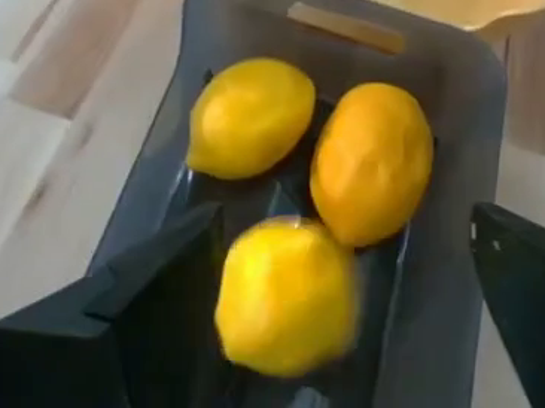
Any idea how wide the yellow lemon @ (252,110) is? 0.050 m
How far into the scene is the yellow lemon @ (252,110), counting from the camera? 0.218 m
